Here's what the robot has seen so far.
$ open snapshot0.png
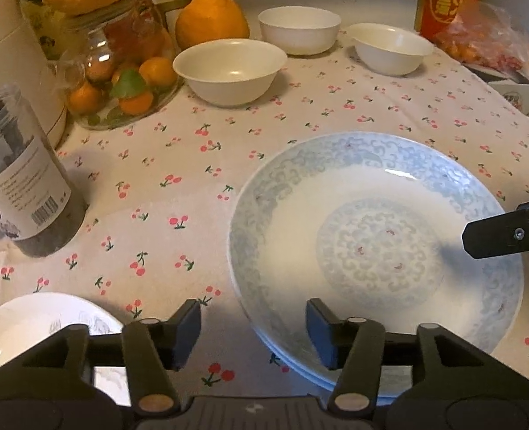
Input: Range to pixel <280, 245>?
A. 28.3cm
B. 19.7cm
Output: B
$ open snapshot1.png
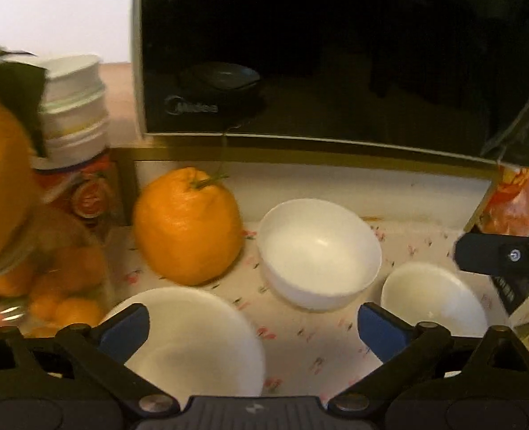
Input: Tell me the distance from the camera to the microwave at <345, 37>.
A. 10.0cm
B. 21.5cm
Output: B
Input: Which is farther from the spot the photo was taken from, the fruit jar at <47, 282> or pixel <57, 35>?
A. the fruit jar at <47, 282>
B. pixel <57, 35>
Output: B
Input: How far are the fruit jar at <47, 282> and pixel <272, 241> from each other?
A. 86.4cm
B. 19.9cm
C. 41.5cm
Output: B
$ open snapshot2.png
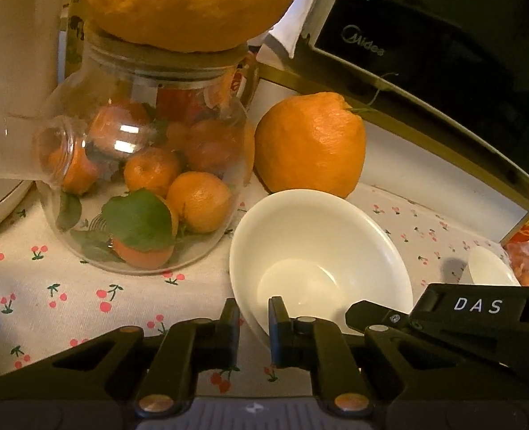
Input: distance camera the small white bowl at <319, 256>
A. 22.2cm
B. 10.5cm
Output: A
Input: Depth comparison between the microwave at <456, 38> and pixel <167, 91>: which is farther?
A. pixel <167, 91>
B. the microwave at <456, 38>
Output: B
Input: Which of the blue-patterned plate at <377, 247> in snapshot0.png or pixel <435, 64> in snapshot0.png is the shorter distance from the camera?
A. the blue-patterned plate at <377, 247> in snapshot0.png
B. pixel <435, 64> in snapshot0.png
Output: A
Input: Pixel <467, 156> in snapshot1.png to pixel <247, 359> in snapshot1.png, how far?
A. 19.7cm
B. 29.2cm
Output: B
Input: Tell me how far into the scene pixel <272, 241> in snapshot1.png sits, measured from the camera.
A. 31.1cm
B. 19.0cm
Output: A
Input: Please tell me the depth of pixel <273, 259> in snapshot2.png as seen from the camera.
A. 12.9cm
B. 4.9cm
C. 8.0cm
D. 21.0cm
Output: D
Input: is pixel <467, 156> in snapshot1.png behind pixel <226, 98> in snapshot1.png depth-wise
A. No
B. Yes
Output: B
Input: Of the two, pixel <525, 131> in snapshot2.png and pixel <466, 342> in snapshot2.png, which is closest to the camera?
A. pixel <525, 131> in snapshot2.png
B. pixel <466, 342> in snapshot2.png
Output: B
